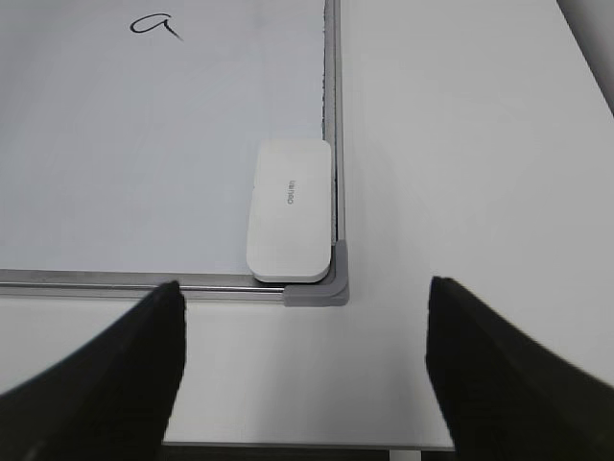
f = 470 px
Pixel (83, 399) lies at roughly 70mm from the camera.
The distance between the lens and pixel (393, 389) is 318mm.
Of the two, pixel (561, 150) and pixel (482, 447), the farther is pixel (561, 150).
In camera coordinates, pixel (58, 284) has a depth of 355mm.
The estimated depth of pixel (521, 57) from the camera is 507mm.
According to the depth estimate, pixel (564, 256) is 372mm from the camera.
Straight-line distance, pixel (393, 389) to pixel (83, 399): 279mm.
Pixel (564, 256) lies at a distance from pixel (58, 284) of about 389mm.
